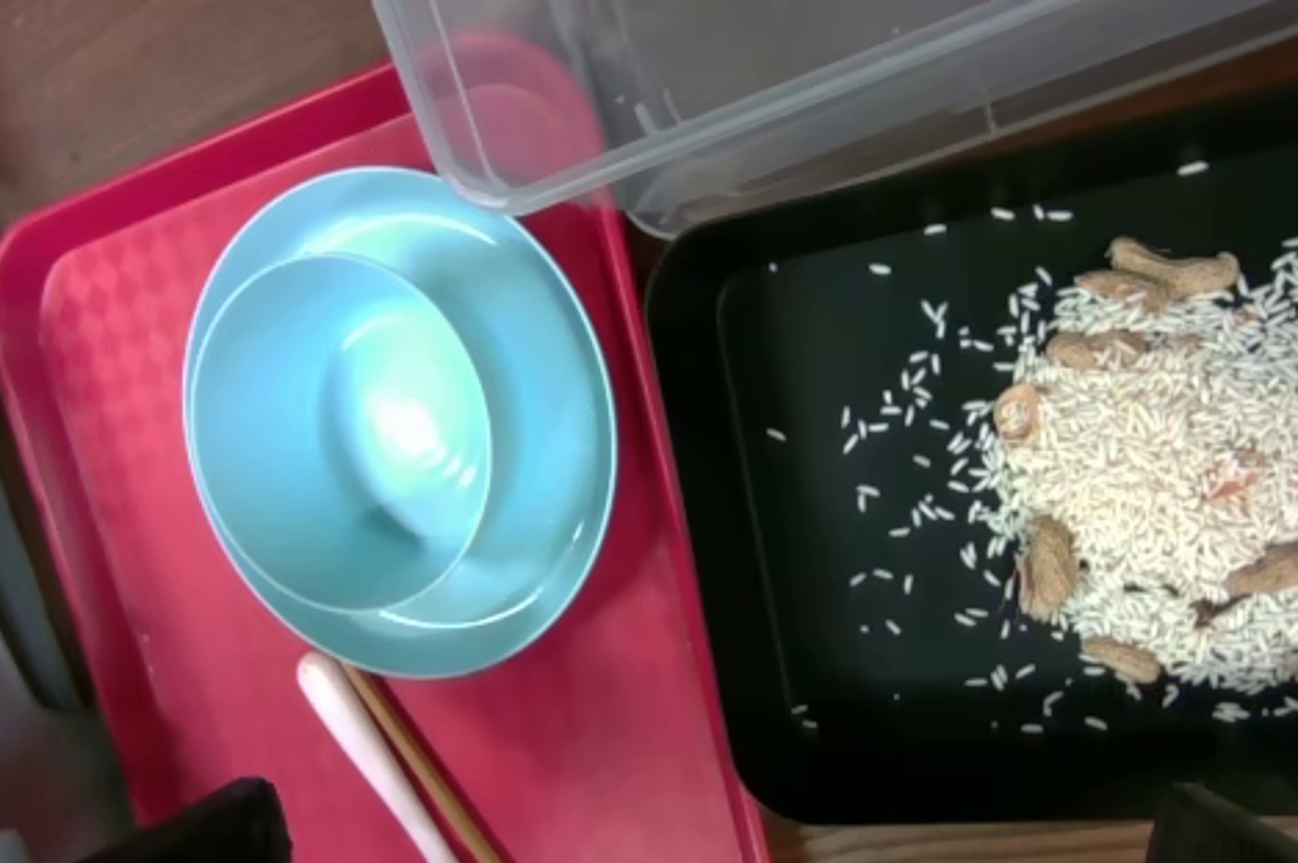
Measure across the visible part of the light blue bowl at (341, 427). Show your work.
True size ≈ 12.1 cm
Opposite edges: (305, 257), (375, 607)
Apparent size = √((375 − 305)² + (607 − 257)²) = 357 px
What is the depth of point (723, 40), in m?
0.283
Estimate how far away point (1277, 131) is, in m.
0.238
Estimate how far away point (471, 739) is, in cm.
36.1
